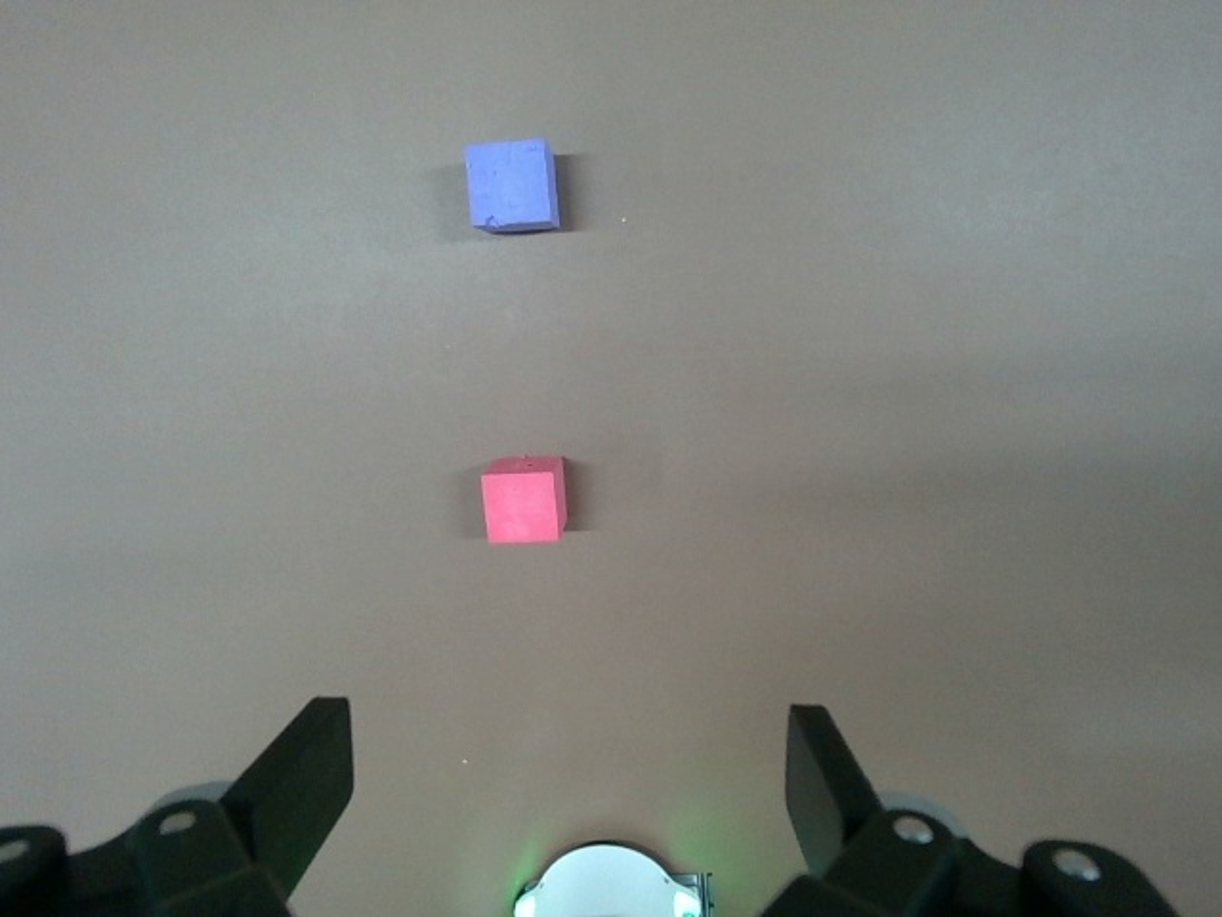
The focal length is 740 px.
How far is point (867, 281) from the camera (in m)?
0.612
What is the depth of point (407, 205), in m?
0.613
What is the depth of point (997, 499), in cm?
64.8
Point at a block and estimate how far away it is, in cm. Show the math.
Pixel: (510, 172)
Opposite edges: (508, 142), (516, 232)
Apparent span = √((516 − 508)² + (232 − 142)²) = 90 px
Actual span ≈ 6.4 cm
Depth = focal length × actual span ÷ apparent span = 740 × 6.4 ÷ 90 = 52.6 cm
